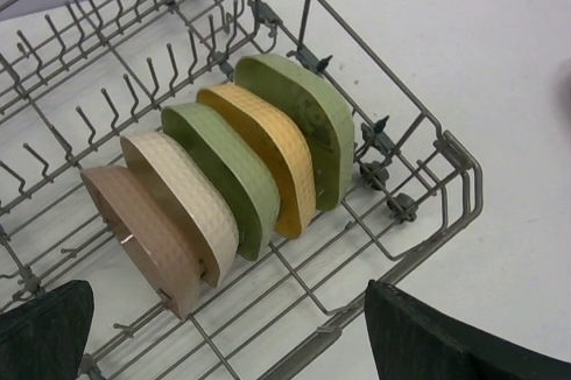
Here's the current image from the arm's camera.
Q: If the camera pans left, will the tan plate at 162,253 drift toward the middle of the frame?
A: Yes.
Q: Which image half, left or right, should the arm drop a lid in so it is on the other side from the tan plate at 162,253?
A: Right.
